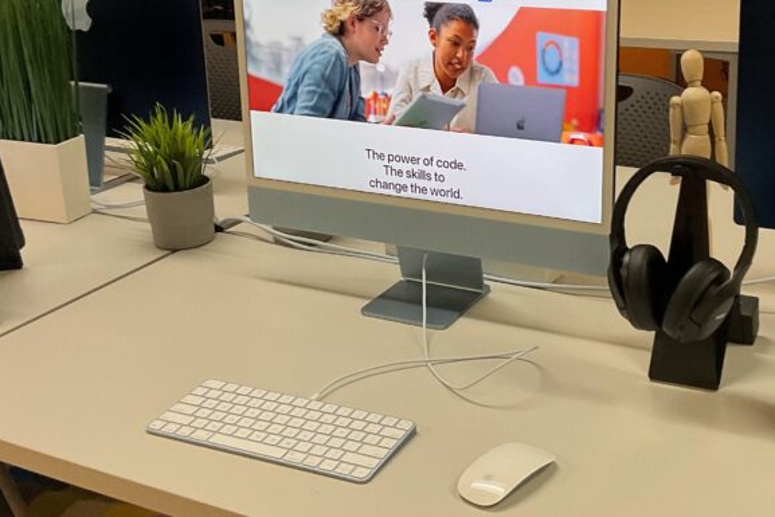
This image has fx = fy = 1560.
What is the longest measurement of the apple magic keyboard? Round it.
About 0.3 meters
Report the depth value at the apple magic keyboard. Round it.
About 1.8 meters
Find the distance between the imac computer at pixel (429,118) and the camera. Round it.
About 2.0 meters
